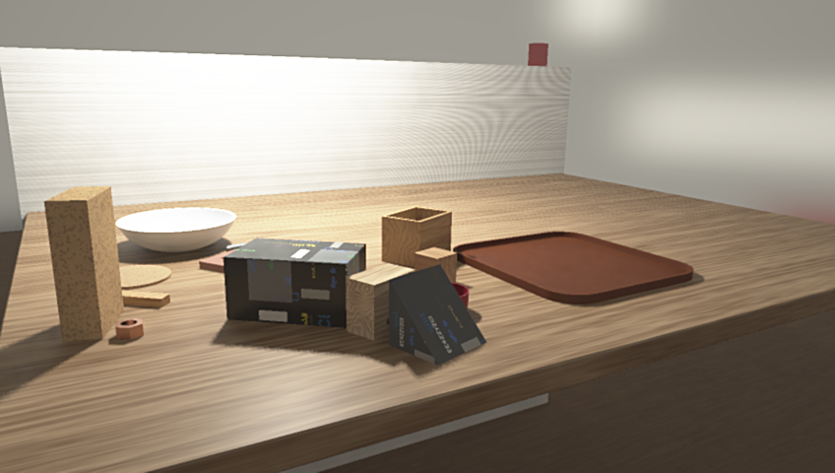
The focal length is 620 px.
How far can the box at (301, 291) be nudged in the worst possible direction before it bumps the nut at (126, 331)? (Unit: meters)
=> 0.086 meters
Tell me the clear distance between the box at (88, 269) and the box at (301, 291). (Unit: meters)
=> 0.119 meters
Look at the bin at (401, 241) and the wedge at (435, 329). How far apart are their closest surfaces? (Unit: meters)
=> 0.215 meters
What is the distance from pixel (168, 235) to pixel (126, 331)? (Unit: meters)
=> 0.301 meters
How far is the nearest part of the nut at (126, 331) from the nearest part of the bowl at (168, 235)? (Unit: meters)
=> 0.271 meters
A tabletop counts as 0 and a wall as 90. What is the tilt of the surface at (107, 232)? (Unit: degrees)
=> 90°
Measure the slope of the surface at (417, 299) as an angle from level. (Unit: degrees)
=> 46°
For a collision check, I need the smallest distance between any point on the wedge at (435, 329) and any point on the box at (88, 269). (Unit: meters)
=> 0.293 meters
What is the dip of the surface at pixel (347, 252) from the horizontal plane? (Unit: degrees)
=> 0°
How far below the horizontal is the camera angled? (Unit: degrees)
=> 14°
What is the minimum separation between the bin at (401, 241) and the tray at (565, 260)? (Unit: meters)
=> 0.005 meters
